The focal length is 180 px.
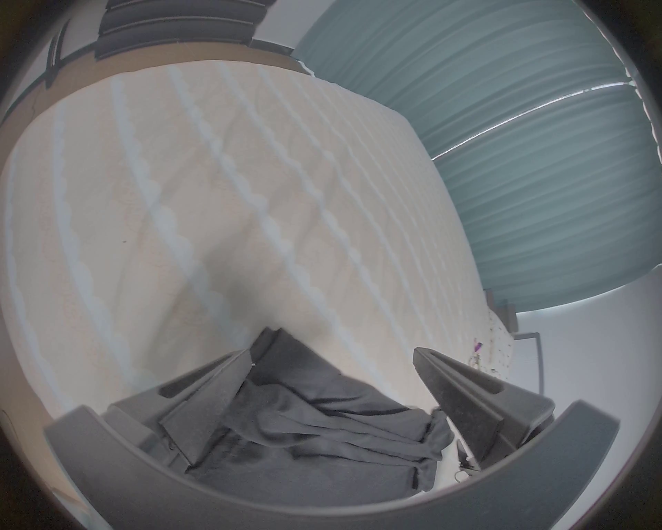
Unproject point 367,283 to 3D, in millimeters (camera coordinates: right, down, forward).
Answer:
(48, 25, 234)

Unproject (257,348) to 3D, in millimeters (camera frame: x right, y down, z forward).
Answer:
(-59, 66, 128)

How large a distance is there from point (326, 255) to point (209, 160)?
15.5 cm

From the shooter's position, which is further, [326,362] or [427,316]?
[427,316]

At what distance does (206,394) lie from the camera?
50mm

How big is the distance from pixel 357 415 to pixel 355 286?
156 mm

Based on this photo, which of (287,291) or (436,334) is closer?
(287,291)

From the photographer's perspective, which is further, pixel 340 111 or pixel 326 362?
pixel 340 111

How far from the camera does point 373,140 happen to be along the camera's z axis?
0.391m

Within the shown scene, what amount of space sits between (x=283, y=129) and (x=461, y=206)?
1.538 m

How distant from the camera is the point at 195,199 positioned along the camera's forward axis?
0.401 feet

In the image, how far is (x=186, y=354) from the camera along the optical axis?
0.316 feet

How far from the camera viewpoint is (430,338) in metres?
0.330

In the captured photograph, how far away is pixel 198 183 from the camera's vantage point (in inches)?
4.96

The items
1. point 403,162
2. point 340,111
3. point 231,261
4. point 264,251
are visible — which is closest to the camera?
point 231,261

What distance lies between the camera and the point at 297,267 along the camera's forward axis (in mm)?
173

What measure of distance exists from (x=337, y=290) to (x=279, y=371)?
10.3 centimetres

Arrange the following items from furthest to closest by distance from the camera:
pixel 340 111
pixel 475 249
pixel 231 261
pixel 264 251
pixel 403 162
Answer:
pixel 475 249, pixel 403 162, pixel 340 111, pixel 264 251, pixel 231 261

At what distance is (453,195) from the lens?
1212mm

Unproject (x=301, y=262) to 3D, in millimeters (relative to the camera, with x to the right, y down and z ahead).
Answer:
(-30, -3, 177)

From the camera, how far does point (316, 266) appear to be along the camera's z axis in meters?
0.188

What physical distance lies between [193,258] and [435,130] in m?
1.612

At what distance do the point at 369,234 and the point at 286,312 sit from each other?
16.8cm
